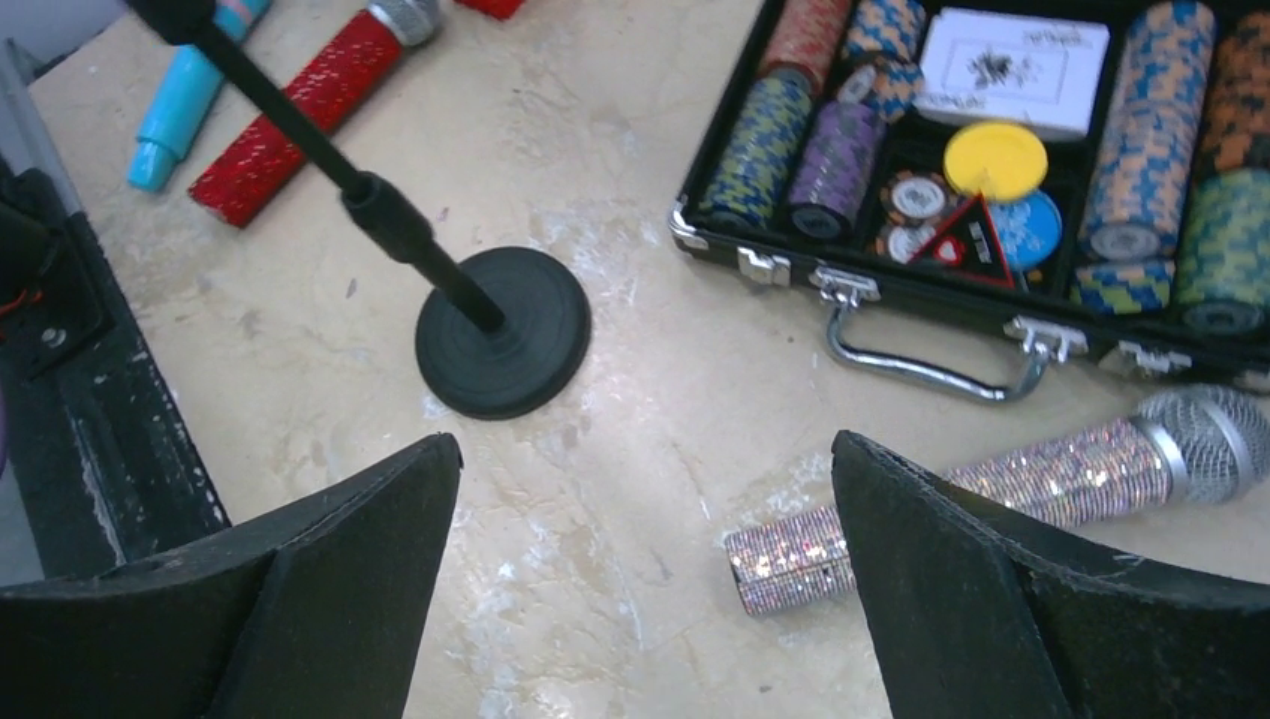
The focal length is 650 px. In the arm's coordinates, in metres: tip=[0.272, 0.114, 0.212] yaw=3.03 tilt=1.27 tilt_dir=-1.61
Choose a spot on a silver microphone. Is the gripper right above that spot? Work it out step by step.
Silver microphone: pixel (1179, 453)
Spot straight below the gripper: (721, 589)
Gap right in the picture ≈ 0.195 m
Gap up in the picture ≈ 0.043 m
Picture right, in the arm's axes = (cos(yaw), sin(yaw)) = (cos(3.03), sin(3.03)) = (-0.994, 0.111)
Picture up, in the arm's axes = (-sin(yaw), cos(yaw)) = (-0.111, -0.994)
Move = gap right × picture right + gap up × picture up = 0.195 × (-0.994, 0.111) + 0.043 × (-0.111, -0.994) = (-0.199, -0.021) m
Target = tip + move = (0.272, 0.114) + (-0.199, -0.021) = (0.073, 0.093) m
Length of the move = √((-0.199)² + (-0.021)²) = 0.200 m
Lined up (within 0.02 m)? 0.200 ≥ 0.02, so no
